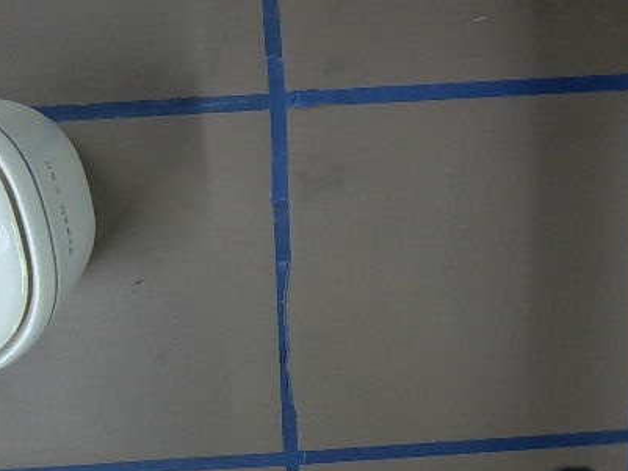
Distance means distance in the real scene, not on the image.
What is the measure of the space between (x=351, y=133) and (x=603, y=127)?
159 millimetres

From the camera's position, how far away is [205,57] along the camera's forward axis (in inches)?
16.93

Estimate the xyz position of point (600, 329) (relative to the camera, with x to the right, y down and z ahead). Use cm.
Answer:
(19.0, 6.2, 49.2)

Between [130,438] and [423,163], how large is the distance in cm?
26.4

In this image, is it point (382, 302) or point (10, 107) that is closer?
point (10, 107)

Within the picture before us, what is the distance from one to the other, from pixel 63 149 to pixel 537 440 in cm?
36.5

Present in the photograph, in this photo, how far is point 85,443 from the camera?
479 mm

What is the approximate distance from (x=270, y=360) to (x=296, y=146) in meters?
0.142

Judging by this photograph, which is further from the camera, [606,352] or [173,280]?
[606,352]

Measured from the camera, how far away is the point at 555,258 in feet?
1.569

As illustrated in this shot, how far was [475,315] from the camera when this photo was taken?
1.582 ft

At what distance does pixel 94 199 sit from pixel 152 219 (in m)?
0.038

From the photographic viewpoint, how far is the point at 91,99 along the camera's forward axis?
429mm

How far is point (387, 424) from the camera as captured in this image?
494mm

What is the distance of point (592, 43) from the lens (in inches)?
17.66

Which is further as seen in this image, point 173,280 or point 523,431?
point 523,431

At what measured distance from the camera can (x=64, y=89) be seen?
16.79 inches

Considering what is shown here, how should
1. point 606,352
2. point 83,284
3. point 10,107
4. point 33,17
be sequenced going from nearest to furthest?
1. point 10,107
2. point 33,17
3. point 83,284
4. point 606,352

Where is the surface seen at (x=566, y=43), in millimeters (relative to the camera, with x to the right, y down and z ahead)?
(154, -118, 447)

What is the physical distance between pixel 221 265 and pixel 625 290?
26.5 centimetres

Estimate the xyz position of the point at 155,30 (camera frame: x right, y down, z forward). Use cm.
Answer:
(-9.4, -12.2, 42.4)

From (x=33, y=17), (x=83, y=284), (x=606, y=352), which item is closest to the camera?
(x=33, y=17)

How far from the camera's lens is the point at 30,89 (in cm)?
42.5
